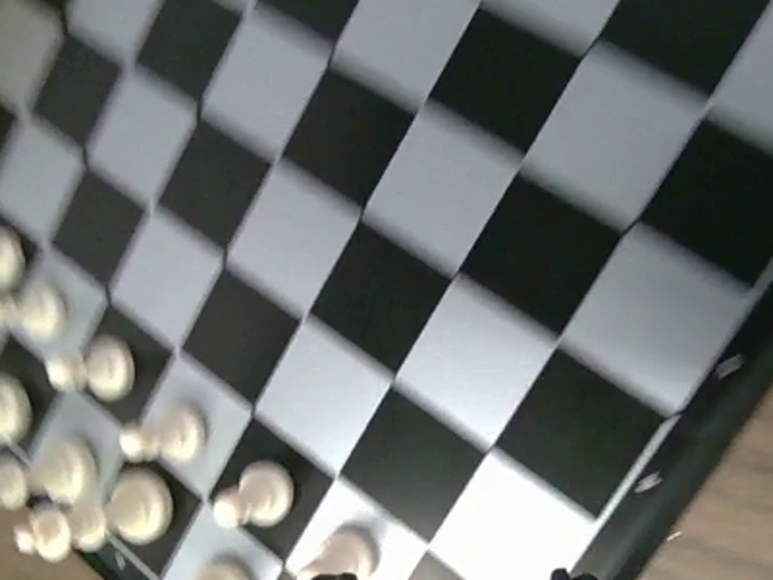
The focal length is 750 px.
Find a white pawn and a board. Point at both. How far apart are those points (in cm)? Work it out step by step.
White pawn: pixel (261, 501), depth ≈ 20.3 cm
Board: pixel (463, 189), depth ≈ 19.1 cm
Offset in the image plane ≈ 9.8 cm
Depth offset = 20.3 - 19.1 = 1.2 cm
Total distance = sqrt(offset in the image plane^2 + depth offset^2) = sqrt(9.8^2 + 1.2^2) = 9.9 cm
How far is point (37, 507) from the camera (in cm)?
24.6
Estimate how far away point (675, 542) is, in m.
0.19
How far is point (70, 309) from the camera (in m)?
0.24
